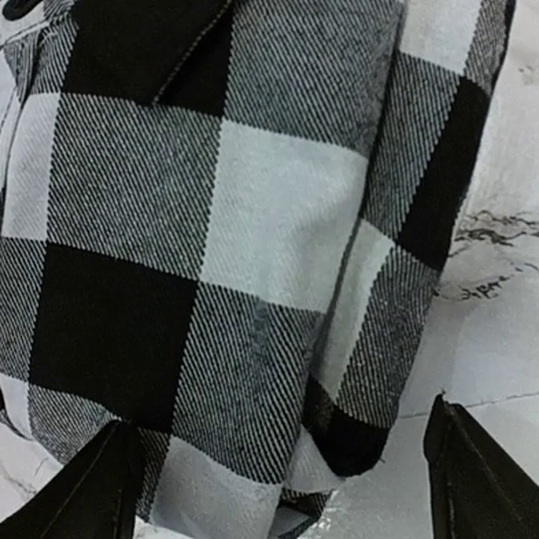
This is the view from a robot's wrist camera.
**Question:** If the wrist camera were remounted upside down, on which side of the gripper would the dark button seen at [25, 0] show up in its photos, right or left?
**Answer:** right

**Question:** Suppose the cloth seen at [157, 162] moved straight down the image without any sideways drift. Would it end up in the right half of the frame?
**Answer:** no

